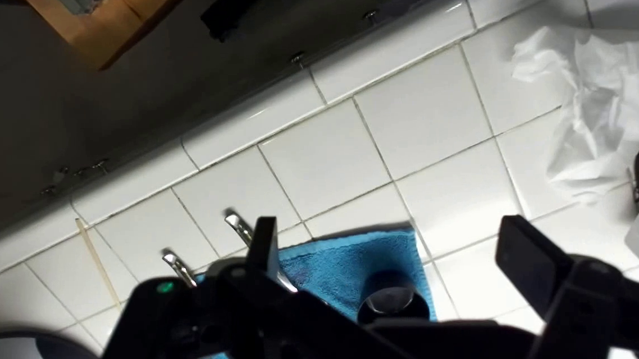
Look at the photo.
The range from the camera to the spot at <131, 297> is 10cm.
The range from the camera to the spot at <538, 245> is 13cm.
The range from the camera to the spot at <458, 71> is 39cm.
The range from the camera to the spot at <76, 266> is 50cm.
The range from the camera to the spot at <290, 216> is 46cm.
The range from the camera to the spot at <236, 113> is 42cm.
